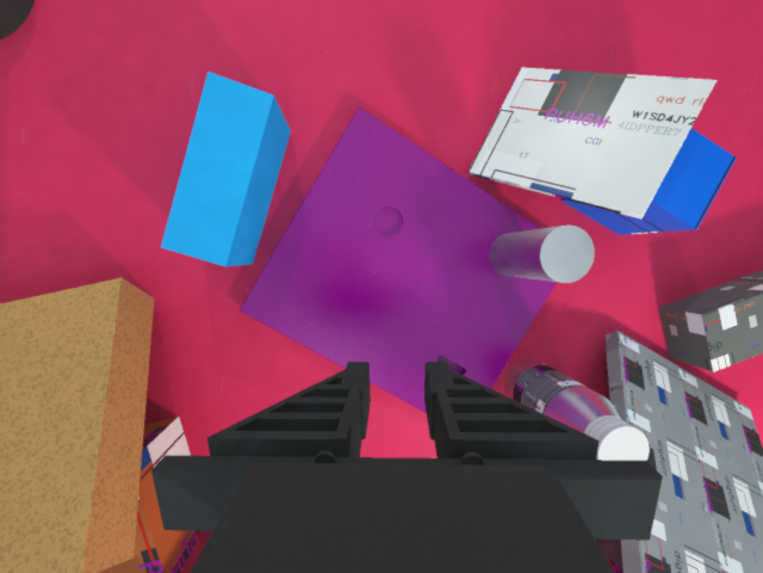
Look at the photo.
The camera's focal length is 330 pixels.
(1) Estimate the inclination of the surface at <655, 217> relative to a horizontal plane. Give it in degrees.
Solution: 90 degrees
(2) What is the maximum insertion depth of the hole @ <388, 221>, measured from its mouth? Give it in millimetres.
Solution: 3mm
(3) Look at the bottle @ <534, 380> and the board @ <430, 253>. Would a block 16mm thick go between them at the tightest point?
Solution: no
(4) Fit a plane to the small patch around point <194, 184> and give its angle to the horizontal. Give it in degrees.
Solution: 0 degrees
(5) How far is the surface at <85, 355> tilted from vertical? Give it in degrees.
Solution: 57 degrees
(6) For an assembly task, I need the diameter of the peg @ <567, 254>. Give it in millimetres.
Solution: 33mm
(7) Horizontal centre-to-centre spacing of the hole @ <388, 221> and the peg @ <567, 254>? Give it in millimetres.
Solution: 97mm
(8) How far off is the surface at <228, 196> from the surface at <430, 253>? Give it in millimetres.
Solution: 141mm
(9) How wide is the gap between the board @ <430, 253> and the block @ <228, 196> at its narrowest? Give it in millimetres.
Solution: 10mm
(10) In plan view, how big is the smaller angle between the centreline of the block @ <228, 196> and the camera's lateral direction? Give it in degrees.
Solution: 73 degrees
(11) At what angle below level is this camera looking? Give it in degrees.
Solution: 82 degrees
